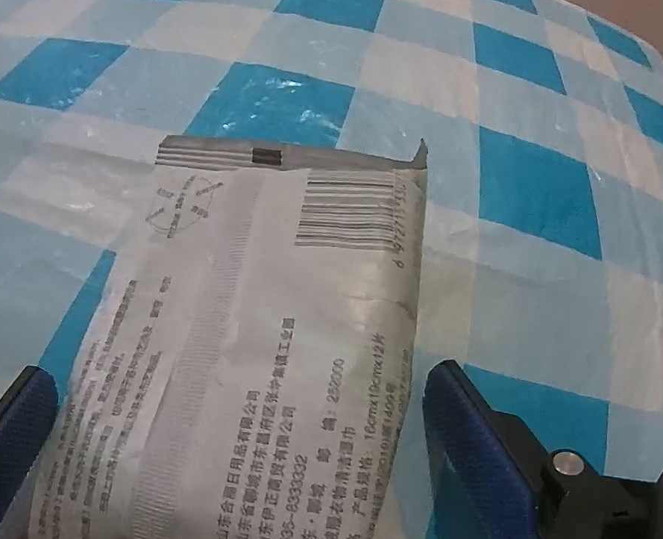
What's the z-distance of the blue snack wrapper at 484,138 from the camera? not in frame
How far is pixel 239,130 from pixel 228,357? 4.0 inches
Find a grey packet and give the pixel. 265,315
